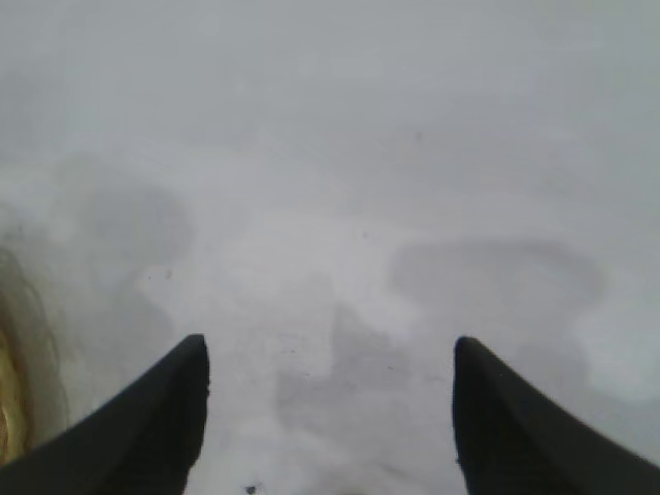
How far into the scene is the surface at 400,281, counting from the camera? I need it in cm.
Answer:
24 centimetres
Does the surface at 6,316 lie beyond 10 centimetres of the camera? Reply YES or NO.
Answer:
YES
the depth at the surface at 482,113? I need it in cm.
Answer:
24 centimetres
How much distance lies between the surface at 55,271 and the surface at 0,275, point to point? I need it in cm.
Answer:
4 centimetres
